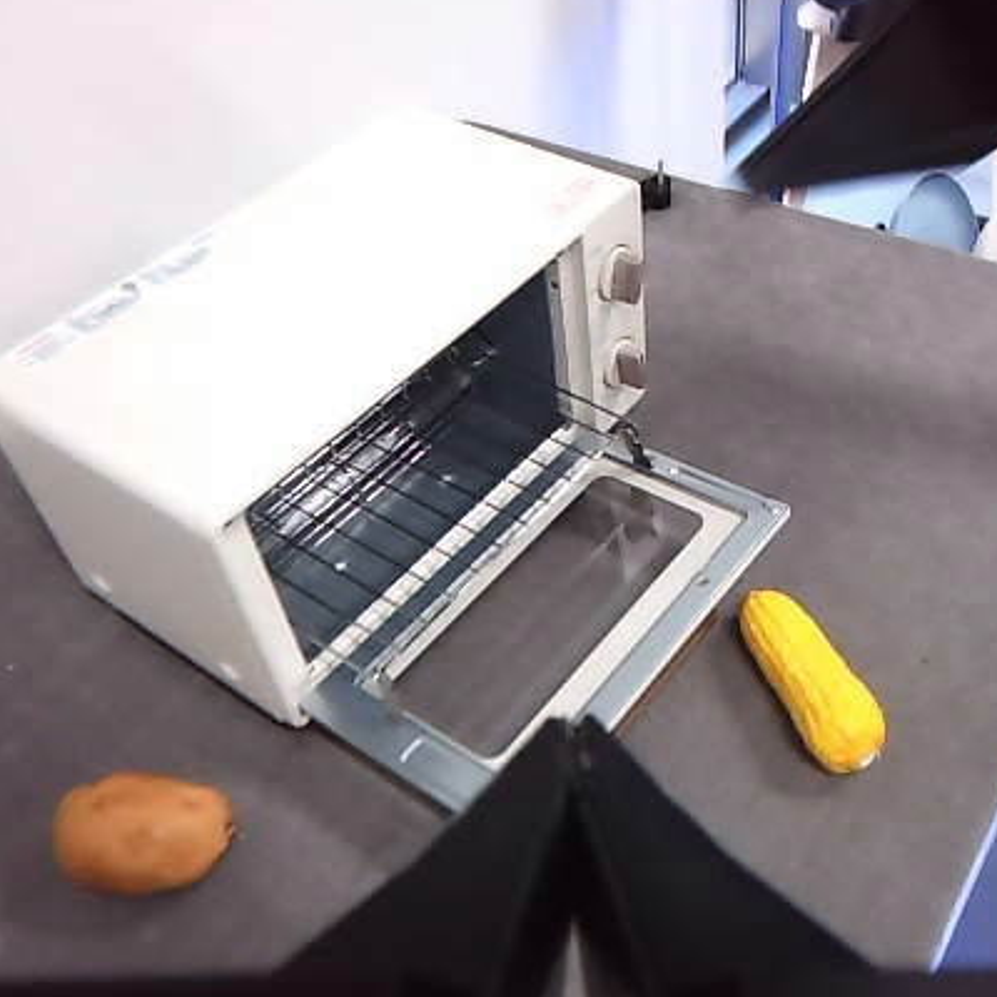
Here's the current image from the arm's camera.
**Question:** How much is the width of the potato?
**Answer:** 6.2 cm.

